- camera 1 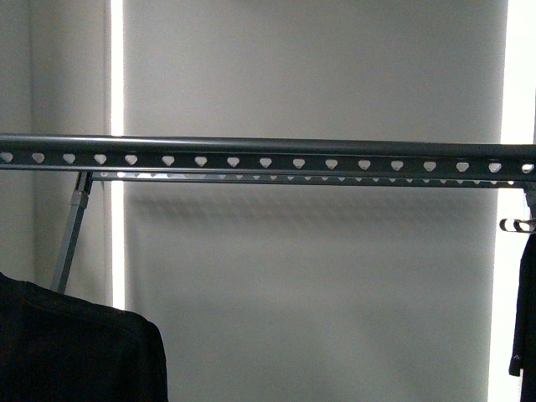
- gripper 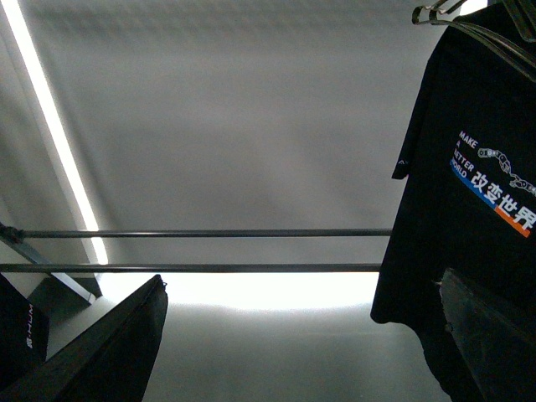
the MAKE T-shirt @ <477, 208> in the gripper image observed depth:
0.599m.
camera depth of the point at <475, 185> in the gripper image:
0.595m.
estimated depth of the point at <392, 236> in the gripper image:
0.793m.
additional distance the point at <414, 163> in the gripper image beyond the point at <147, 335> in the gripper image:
0.619m.
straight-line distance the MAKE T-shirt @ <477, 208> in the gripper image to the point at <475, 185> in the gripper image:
0.043m.
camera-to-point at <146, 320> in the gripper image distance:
0.085m.
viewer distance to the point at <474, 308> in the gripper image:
0.084m.
